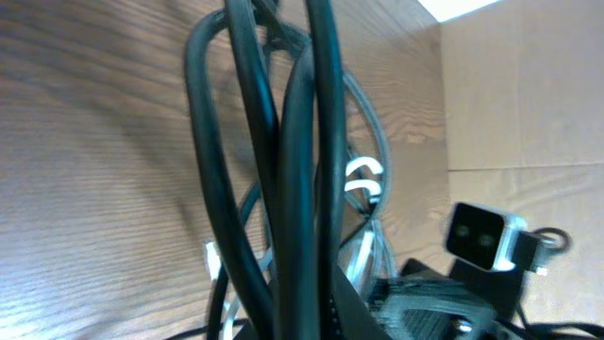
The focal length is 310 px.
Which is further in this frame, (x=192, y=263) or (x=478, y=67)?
(x=478, y=67)

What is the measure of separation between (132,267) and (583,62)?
894 millimetres

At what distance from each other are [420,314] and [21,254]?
0.25 metres

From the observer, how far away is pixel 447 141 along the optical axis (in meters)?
0.84

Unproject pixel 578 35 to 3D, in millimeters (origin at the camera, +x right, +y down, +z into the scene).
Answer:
(590, -290, 653)

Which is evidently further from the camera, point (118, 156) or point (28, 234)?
point (118, 156)

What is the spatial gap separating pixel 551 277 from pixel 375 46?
0.66 metres

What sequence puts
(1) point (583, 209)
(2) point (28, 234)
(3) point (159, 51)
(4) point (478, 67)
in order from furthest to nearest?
(4) point (478, 67) > (1) point (583, 209) > (3) point (159, 51) > (2) point (28, 234)

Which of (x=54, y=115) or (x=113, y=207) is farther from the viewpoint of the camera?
(x=113, y=207)

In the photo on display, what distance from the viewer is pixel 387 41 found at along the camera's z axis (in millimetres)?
599

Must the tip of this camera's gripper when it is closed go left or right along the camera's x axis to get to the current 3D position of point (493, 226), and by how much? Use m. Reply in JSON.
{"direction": "right", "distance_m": 0.128}

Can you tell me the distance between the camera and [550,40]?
68.5 centimetres

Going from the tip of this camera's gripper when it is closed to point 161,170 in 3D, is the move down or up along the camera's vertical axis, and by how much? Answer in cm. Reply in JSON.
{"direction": "up", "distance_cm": 3.4}

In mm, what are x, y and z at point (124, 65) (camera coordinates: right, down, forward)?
(-143, -83, 241)

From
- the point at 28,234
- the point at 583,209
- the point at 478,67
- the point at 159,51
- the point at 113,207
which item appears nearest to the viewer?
the point at 28,234

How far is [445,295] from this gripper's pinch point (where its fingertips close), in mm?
131

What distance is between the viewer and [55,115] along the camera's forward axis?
0.21 m

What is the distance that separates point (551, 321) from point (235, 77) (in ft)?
2.85

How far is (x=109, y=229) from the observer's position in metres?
0.23

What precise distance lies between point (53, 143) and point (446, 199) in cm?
84.1

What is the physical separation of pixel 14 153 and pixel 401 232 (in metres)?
0.57

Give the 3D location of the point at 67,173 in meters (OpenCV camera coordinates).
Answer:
(-0.164, 0.002, 0.211)

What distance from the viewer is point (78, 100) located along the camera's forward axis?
0.712 ft

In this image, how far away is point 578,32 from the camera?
653 mm

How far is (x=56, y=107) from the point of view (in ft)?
0.68

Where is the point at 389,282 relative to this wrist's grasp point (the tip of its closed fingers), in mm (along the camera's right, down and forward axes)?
(50, 31, 81)

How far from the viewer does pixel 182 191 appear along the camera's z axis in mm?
273
